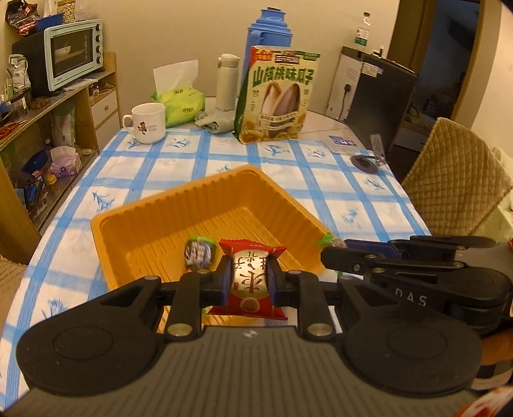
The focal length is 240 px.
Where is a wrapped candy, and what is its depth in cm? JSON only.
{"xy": [198, 252], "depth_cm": 30.6}
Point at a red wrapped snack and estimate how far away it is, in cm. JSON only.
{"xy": [249, 282], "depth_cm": 13.5}
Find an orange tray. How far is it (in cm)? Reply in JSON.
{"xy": [180, 205], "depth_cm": 33.8}
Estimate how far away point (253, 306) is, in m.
0.134
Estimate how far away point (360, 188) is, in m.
0.514
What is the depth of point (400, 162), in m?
2.566
